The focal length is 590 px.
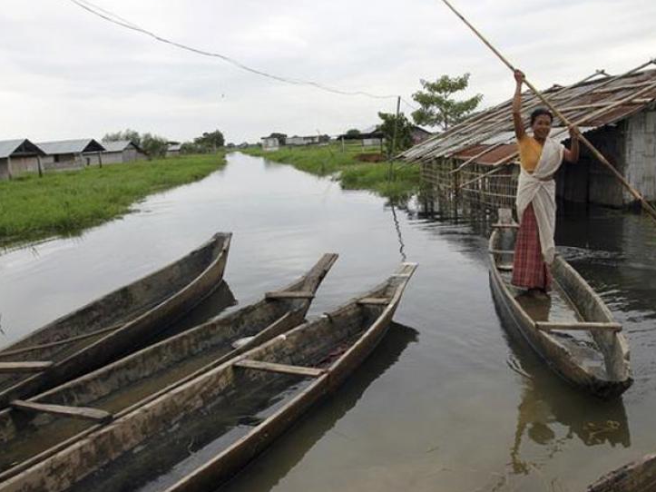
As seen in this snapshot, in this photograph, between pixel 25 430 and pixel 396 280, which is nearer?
pixel 25 430

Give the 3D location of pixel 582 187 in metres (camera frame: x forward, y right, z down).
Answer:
(16.03, 6.81, -1.56)

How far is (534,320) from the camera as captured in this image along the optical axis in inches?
237

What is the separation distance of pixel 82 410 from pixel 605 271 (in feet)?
25.7

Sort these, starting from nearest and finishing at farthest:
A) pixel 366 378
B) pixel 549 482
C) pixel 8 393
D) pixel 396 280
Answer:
pixel 549 482 < pixel 8 393 < pixel 366 378 < pixel 396 280

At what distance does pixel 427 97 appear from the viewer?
34.6 metres

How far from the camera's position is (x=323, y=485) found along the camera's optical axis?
415cm

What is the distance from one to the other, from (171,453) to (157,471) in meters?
0.20

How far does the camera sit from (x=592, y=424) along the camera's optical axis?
4614 mm

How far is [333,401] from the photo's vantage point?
5327 mm

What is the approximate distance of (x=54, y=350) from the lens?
6.26 meters

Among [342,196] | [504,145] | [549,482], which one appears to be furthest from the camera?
[342,196]

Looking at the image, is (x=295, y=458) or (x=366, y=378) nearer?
(x=295, y=458)

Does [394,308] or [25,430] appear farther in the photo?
[394,308]

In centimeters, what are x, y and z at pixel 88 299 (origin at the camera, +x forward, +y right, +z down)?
(939, -387, 86)

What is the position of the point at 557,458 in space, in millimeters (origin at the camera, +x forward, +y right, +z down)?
(4219, 1621, 1505)

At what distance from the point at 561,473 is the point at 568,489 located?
186 mm

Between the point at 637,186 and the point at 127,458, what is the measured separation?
42.6ft

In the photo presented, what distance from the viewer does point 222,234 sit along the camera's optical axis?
32.0ft

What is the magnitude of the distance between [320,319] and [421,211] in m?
11.9

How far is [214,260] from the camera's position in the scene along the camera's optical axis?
8813mm

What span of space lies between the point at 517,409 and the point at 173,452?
2.80 m

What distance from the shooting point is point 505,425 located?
474 cm
